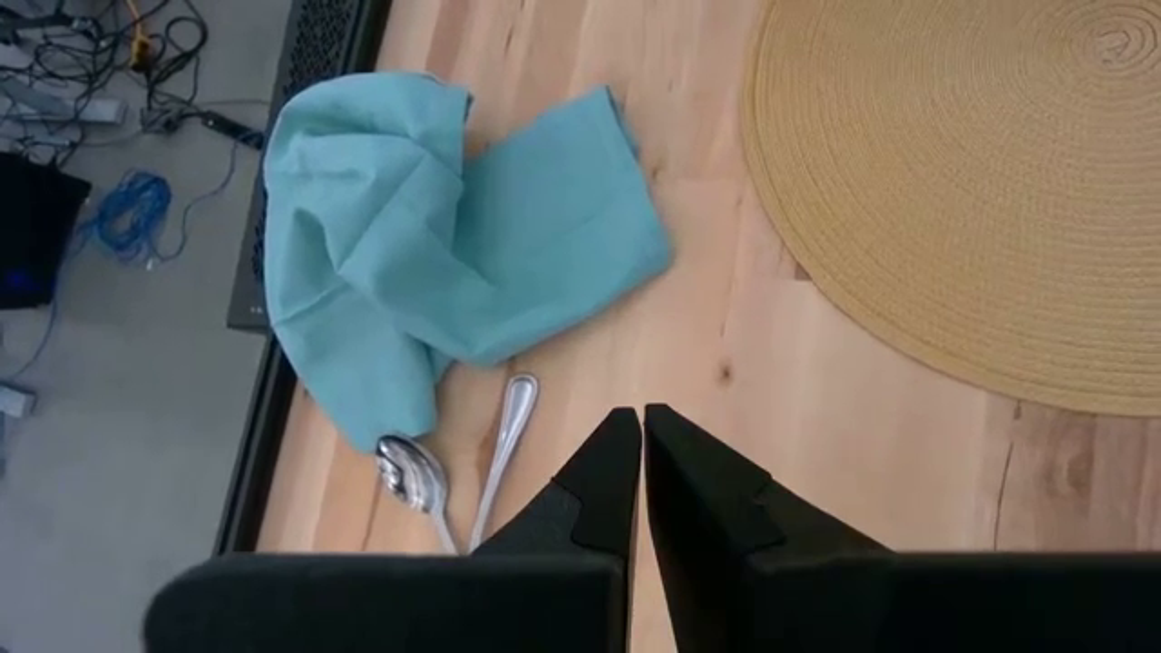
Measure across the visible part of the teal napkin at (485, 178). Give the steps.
Physical size ≈ 27.7 cm
Endpoints: (273, 325), (609, 94)
Size in pixels = √((609 - 273)² + (325 - 94)²) = 408 px
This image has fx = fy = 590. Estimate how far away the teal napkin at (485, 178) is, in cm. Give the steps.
Distance from the camera = focal length · physical size / size in pixels = 590 · 27.7 / 408 = 40.1 cm
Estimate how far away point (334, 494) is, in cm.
42.2
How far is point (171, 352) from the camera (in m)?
1.703
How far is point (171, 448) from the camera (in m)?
1.630
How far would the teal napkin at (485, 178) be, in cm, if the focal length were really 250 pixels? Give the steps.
Distance from the camera = focal length · physical size / size in pixels = 250 · 27.7 / 408 = 17.0 cm
